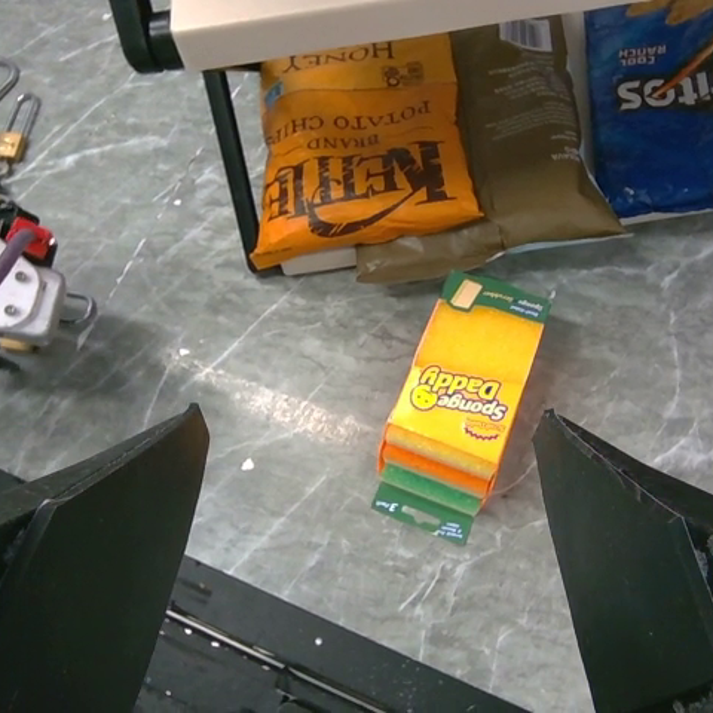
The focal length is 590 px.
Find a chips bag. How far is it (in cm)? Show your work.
Pixel: (367, 167)
Endpoints: (268, 164), (458, 131)
Span in pixels = √((458 − 268)² + (164 − 131)²) = 193 px
Actual span ≈ 14.5 cm
Distance from the camera = focal length × actual span ÷ span in pixels = 590 × 14.5 ÷ 193 = 44.3 cm
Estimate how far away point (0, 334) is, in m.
0.322
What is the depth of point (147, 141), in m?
0.537
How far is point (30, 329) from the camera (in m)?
0.323
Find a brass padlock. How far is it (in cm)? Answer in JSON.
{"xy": [8, 144], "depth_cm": 53.3}
